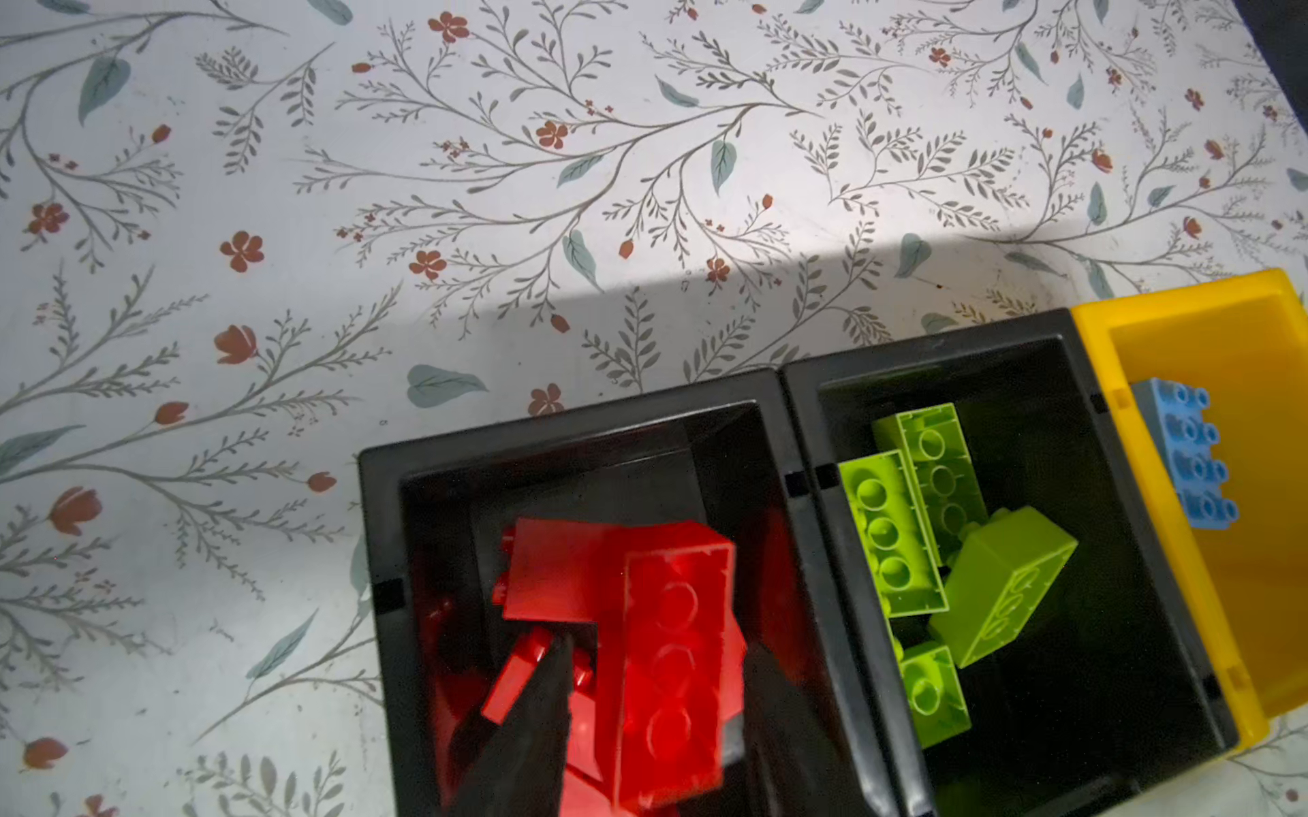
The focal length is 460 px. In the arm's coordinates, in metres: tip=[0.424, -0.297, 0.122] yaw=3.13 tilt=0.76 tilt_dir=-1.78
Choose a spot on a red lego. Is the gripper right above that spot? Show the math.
Red lego: pixel (677, 638)
Spot straight below the gripper: (627, 630)
Gap right in the picture ≈ 0.015 m
Gap up in the picture ≈ -0.003 m
Picture right, in the arm's axes = (cos(yaw), sin(yaw)) = (cos(3.13), sin(3.13)) = (-1.000, 0.012)
Picture up, in the arm's axes = (-sin(yaw), cos(yaw)) = (-0.012, -1.000)
Move = gap right × picture right + gap up × picture up = 0.015 × (-1.000, 0.012) + (-0.003) × (-0.012, -1.000) = (-0.015, 0.003) m
New position = tip + move = (0.424, -0.297) + (-0.015, 0.003) = (0.409, -0.294) m
Distance to move = √((-0.015)² + 0.003²) = 0.015 m
Lined up (within 0.02 m)? 0.015 < 0.02, so yes
